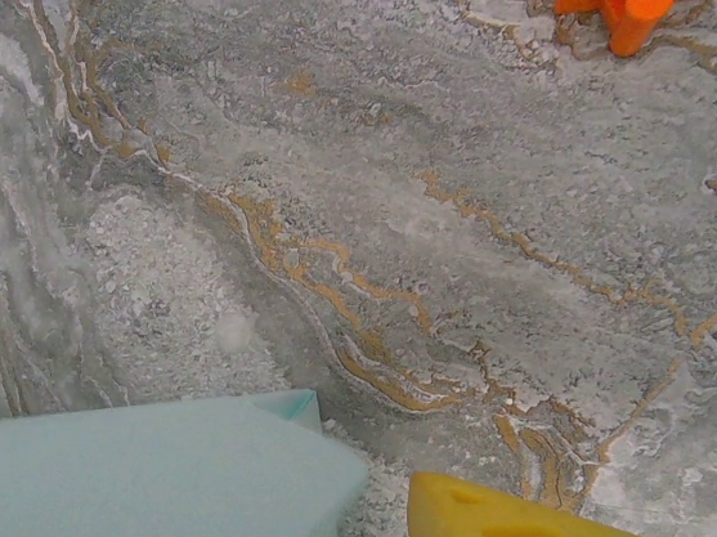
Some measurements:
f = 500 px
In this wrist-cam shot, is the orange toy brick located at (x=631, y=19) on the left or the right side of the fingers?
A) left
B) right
B) right
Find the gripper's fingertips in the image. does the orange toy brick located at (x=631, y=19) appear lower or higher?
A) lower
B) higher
B) higher
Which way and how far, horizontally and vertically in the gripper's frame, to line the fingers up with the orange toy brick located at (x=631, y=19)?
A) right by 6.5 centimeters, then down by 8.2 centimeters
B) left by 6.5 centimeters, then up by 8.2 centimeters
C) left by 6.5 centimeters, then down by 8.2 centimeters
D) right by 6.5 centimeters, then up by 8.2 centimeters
D) right by 6.5 centimeters, then up by 8.2 centimeters
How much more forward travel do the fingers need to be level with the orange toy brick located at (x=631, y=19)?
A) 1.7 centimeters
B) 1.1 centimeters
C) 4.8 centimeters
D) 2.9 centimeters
C) 4.8 centimeters
